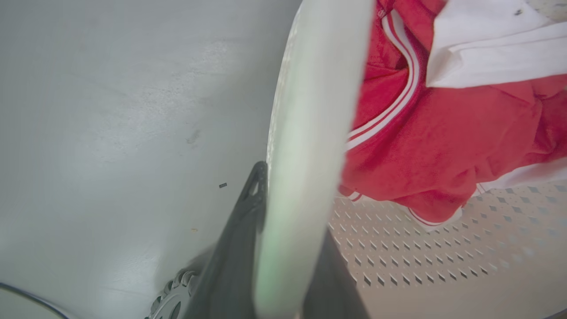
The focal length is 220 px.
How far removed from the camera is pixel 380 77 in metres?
0.174
